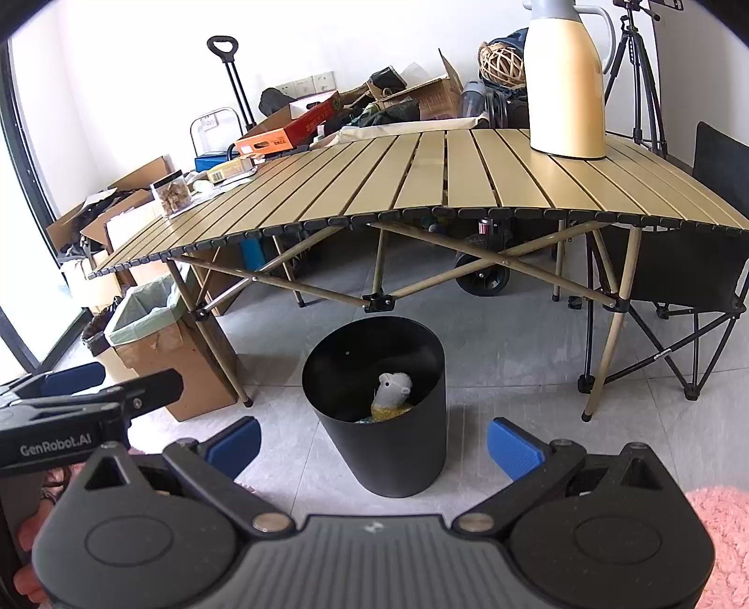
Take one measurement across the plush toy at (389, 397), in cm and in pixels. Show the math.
Physical span: about 6.5 cm
Endpoints: (374, 397), (407, 397)
Span in pixels = 407 - 374 = 33 px
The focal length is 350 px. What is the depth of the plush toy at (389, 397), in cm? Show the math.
Distance = focal length * physical span / span in pixels = 350 * 6.5 / 33 = 68.9 cm
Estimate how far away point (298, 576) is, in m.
0.042
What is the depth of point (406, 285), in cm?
114.4
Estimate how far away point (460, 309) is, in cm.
99.4
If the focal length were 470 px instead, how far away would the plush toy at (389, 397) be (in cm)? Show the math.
Distance = focal length * physical span / span in pixels = 470 * 6.5 / 33 = 92.6 cm
